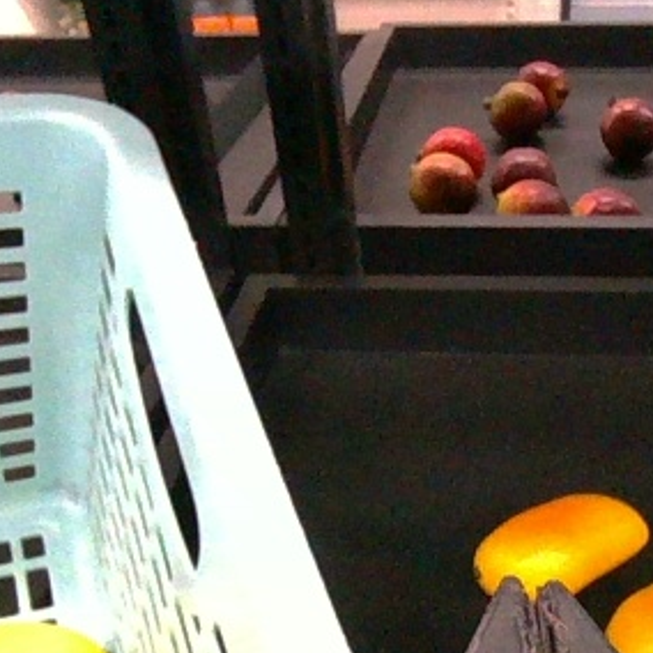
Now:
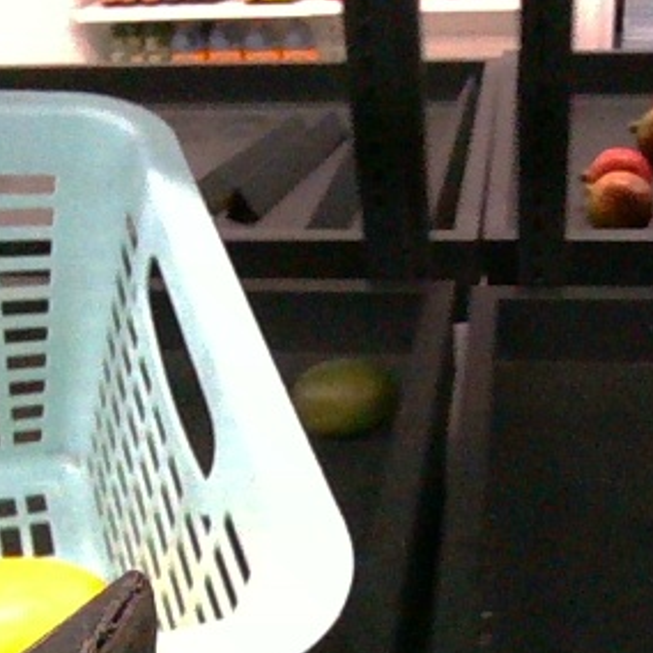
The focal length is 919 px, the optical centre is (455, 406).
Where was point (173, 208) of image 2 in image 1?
[149, 228]
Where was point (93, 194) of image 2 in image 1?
[66, 210]
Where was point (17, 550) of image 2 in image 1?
[12, 603]
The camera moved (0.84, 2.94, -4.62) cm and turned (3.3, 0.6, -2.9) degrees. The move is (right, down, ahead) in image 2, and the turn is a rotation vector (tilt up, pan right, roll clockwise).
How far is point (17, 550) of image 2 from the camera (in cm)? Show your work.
Same point in image 1: (12, 603)
Lens distortion: small
Corrected for the turn = (12, 603) rotated by (-3.3, -0.6, 2.9) degrees = (-17, 637)
Shift in y = 637 − 550 = 87 px
Pixels from centre = 637 − 406 = 231 px
Depth = (focal length × move down − pixels from centre × move ahead) / shift = (919 × 2.94 − 231 × (-4.62)) / 87 = (2701.86 − (-1067.22)) / 87 = 3769.08 / 87 = 43.3 cm
